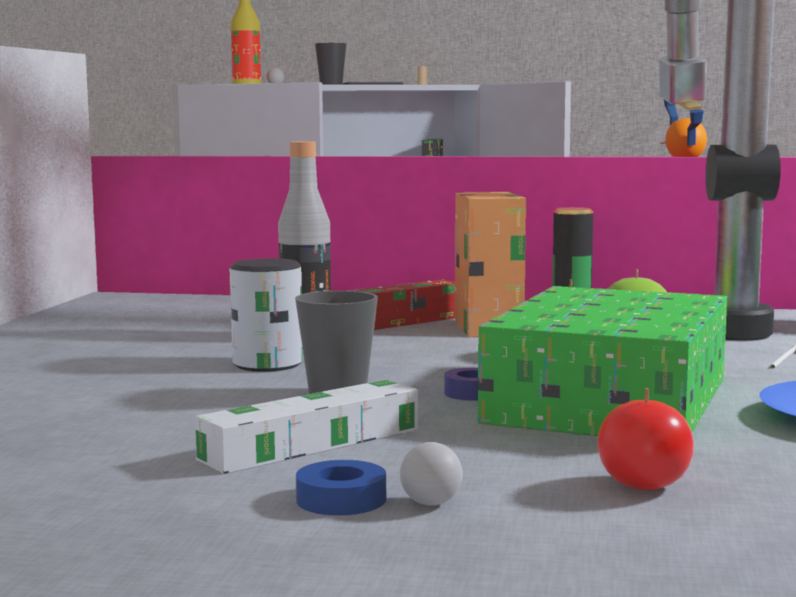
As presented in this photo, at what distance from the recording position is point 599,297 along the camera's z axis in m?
1.109

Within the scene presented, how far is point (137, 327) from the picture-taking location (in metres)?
1.421

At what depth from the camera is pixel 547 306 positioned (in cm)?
105.9

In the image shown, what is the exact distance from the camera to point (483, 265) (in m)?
1.335

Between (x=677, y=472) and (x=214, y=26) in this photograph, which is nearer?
(x=677, y=472)

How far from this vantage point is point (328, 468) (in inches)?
31.54

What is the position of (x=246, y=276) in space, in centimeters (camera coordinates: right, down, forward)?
(-15.5, -2.3, 116.1)

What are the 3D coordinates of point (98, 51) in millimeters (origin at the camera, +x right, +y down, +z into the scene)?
(-1367, -1126, 5190)

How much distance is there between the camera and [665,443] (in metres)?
0.779

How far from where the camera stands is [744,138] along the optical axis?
129.5 centimetres

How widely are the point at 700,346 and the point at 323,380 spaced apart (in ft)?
1.110

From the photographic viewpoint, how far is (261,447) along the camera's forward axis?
2.838 ft

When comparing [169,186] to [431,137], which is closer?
[169,186]

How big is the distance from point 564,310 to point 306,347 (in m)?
0.240

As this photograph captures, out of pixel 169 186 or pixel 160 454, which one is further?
pixel 169 186

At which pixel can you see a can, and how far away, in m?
(265, 314), 1.164 m

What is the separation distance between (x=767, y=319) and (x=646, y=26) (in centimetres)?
281.9

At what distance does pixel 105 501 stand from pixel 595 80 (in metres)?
3.508
